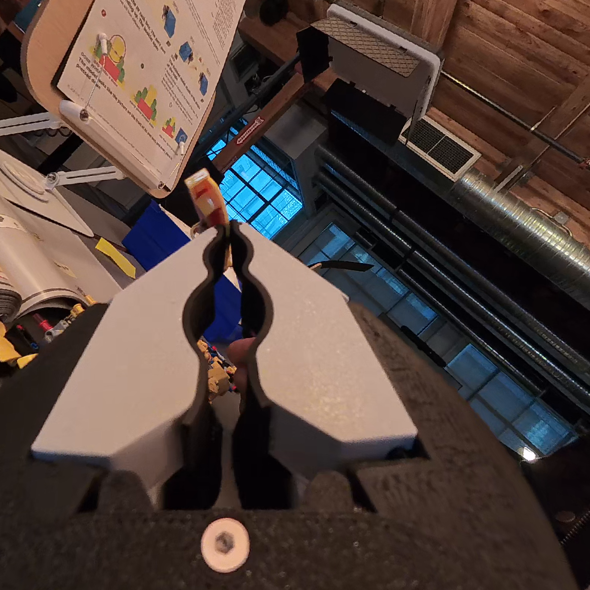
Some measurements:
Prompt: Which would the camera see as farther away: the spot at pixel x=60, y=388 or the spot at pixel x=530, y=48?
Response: the spot at pixel x=530, y=48

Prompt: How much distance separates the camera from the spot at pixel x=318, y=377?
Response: 8.0cm

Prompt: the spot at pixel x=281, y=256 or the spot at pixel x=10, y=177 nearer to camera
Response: the spot at pixel x=281, y=256

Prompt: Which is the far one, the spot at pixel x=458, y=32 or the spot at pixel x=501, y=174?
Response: the spot at pixel x=501, y=174

